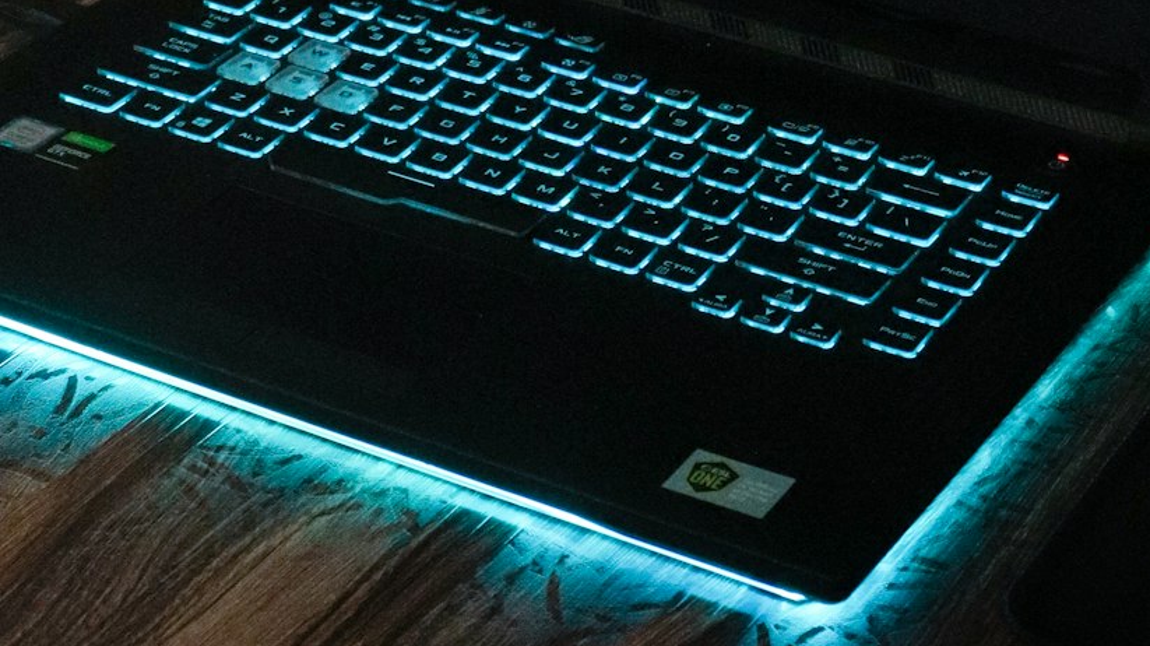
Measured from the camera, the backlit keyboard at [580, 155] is 121.6 cm away.
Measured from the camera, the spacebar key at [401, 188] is 120.1 cm away.
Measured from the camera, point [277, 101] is 124.5 cm away.
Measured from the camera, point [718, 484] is 108.2 cm away.
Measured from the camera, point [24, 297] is 116.2 cm away.
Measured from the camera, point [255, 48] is 127.8 cm away.
